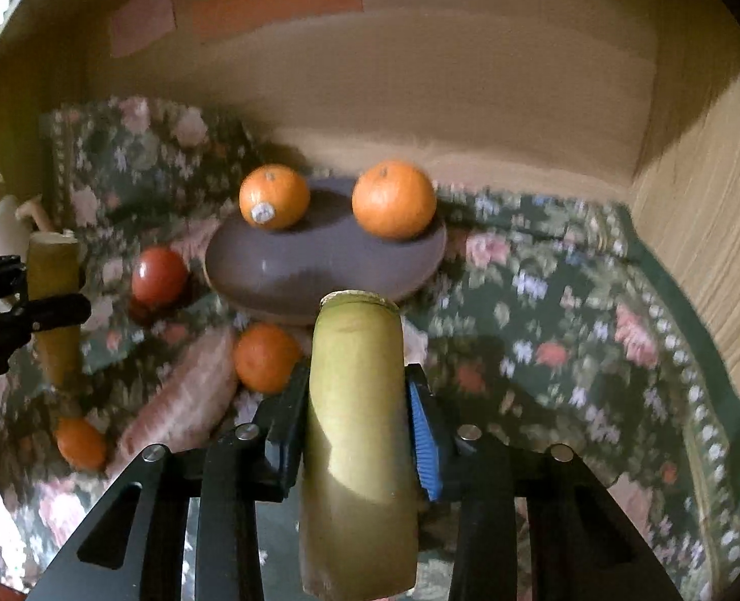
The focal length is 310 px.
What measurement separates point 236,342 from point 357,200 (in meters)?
0.138

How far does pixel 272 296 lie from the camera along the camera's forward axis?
8.28 inches

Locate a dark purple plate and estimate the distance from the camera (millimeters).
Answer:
[313, 269], 232 millimeters

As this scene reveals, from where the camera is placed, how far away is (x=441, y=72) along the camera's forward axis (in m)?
0.243

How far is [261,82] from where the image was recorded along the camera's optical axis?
0.917 feet

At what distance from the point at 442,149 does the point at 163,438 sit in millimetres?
350

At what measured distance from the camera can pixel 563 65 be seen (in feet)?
0.644

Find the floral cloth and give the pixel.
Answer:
[567, 316]

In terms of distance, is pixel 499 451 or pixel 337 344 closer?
pixel 499 451

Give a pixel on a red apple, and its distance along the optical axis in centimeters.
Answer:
[159,277], 19.5 centimeters

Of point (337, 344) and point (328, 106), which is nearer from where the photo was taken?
point (337, 344)

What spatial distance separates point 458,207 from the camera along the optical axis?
0.287 metres

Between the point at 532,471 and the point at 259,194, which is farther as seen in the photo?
the point at 259,194

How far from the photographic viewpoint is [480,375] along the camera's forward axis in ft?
0.559

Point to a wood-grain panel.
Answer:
(709,224)

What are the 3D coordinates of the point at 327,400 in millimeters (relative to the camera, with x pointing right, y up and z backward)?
(-13, -30, -92)

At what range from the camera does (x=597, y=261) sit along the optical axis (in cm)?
23.8

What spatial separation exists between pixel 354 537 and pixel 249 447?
3.7 centimetres

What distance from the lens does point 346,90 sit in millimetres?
277

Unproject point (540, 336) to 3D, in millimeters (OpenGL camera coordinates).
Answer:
(114, -24, -187)

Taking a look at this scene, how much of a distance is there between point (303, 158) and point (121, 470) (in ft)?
1.177
